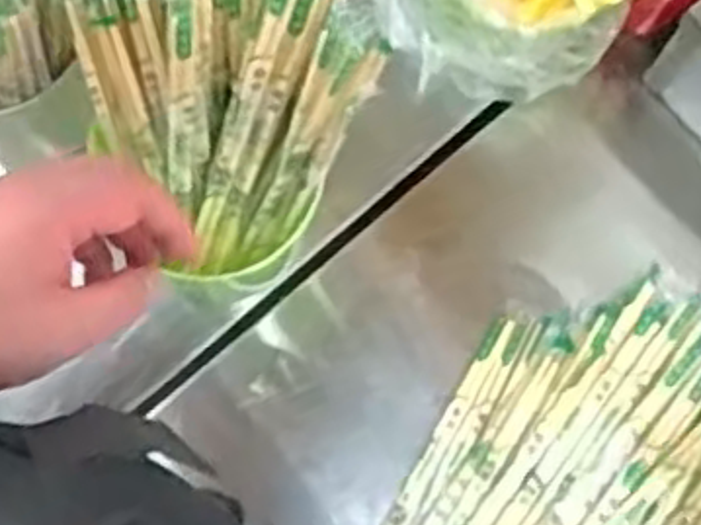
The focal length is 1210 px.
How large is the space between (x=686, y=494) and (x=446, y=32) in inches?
11.23

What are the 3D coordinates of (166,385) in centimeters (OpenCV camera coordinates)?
(-10.5, 7.1, 68.7)

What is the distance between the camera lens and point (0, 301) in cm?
45.9

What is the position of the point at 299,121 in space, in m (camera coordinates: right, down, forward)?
(-0.024, -0.065, 0.559)

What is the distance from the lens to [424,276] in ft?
2.297

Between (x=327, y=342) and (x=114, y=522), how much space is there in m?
0.338

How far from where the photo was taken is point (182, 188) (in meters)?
0.589

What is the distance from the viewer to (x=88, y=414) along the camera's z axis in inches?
16.59

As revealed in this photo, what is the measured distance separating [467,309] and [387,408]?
0.240ft

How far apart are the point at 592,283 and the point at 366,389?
0.465 ft

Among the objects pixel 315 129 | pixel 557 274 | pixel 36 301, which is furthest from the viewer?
pixel 557 274

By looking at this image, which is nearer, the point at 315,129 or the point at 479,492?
the point at 315,129

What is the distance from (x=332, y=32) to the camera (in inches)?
20.30

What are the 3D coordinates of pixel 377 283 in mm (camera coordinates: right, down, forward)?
(16, 12, 702)

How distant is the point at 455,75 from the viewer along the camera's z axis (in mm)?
720

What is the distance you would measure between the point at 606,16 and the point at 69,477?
41.7cm

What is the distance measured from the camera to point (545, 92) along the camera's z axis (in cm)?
70.8

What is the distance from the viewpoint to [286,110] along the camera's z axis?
563mm

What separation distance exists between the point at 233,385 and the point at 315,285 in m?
0.075

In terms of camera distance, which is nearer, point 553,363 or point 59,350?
point 59,350

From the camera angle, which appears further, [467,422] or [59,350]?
[467,422]

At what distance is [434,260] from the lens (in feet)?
2.304

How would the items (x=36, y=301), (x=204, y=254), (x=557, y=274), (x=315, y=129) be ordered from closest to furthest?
(x=36, y=301)
(x=315, y=129)
(x=204, y=254)
(x=557, y=274)
